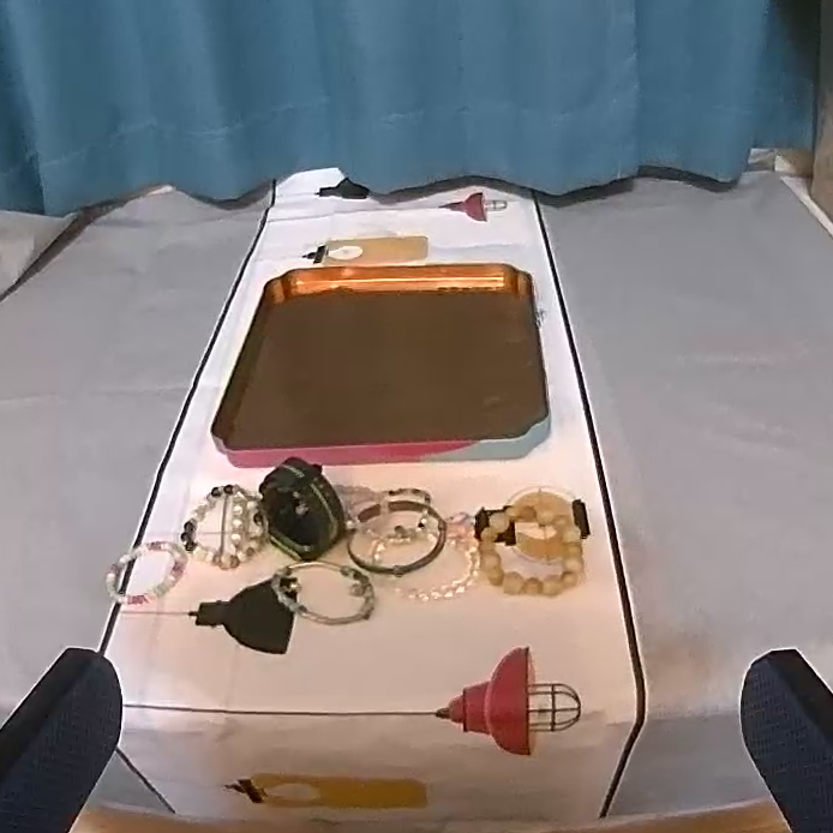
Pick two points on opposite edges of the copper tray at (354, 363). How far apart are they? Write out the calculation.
Actual size ≈ 26.5 cm
Edges: (235, 367), (543, 358)
Size in pixels = sqrt((543 - 235)^2 + (367 - 358)^2) = 308 px
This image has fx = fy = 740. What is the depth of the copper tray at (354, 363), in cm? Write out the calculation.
Distance from the camera = focal length * actual size / size in pixels = 740 * 26.5 / 308 = 63.7 cm
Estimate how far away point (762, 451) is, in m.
0.513
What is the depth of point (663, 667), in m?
0.395
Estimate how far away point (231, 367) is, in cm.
63.8
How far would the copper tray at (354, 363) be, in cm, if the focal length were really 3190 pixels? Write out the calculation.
Distance from the camera = focal length * actual size / size in pixels = 3190 * 26.5 / 308 = 274.5 cm
